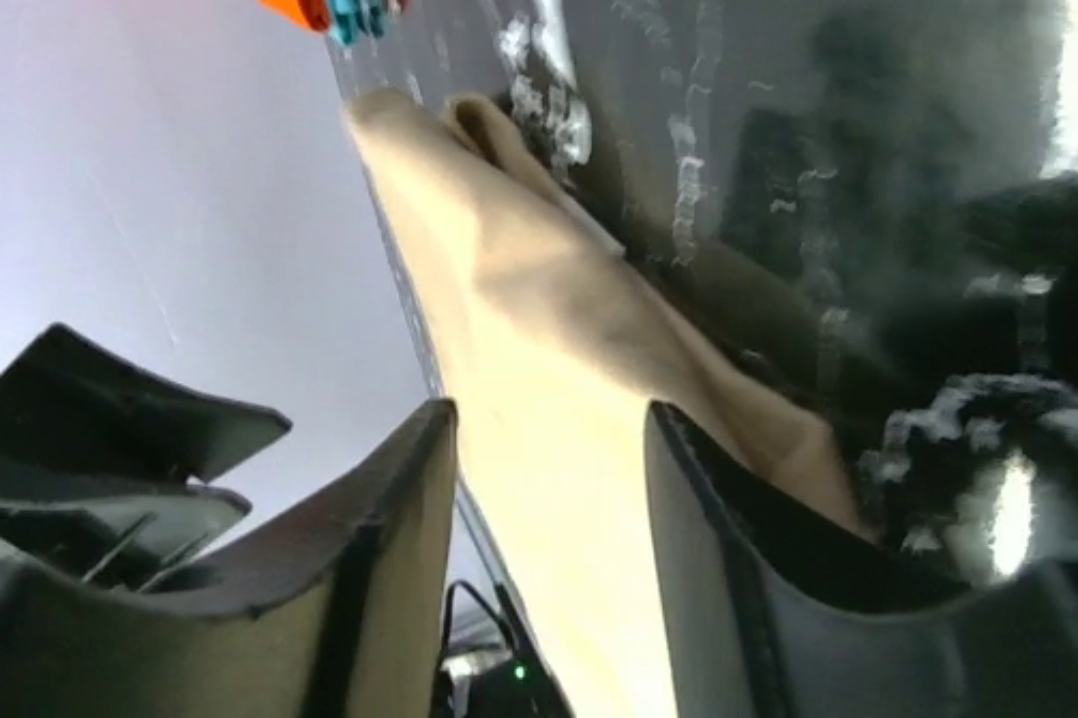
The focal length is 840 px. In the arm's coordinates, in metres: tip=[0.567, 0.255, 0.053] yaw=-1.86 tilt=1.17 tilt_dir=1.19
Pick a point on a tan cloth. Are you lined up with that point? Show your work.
Tan cloth: pixel (558, 343)
Spot straight below the gripper: (739, 342)
Offset right in the image ≈ -0.033 m
Offset up in the image ≈ -0.023 m
Image right, in the arm's axes = (cos(yaw), sin(yaw)) = (cos(-1.86), sin(-1.86)) = (-0.285, -0.958)
Image up, in the arm's axes = (-sin(yaw), cos(yaw)) = (0.958, -0.285)
Move = offset right × image right + offset up × image up = -0.033 × (-0.285, -0.958) + (-0.023) × (0.958, -0.285) = (-0.013, 0.038) m
New position = tip + move = (0.567, 0.255) + (-0.013, 0.038) = (0.554, 0.293) m
Distance to move = √((-0.013)² + 0.038²) = 0.040 m
Lined up (within 0.02 m)? 0.040 ≥ 0.02, so no
